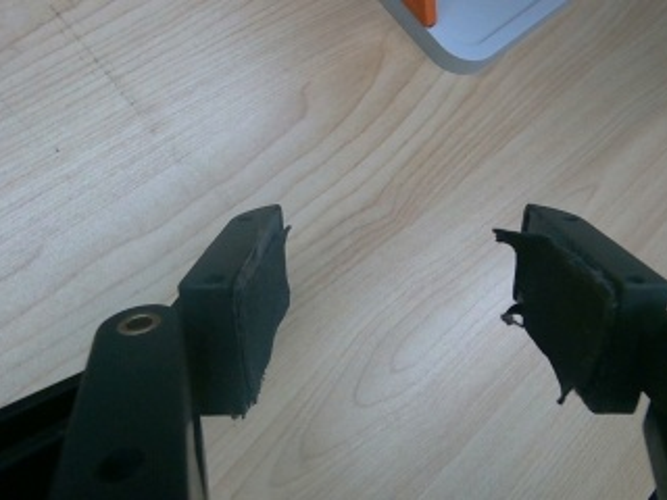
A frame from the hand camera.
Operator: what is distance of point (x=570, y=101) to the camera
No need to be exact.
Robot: Roughly 25 cm.
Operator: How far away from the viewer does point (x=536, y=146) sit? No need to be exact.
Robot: It's 24 cm away.
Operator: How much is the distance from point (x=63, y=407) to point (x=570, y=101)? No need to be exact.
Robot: About 27 cm.
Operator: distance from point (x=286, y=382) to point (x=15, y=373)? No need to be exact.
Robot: About 10 cm apart.
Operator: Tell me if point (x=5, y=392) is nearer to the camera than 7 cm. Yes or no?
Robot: No.
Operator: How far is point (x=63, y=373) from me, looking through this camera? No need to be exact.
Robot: Approximately 18 cm.
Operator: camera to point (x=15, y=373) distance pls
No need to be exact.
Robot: Close to 17 cm.
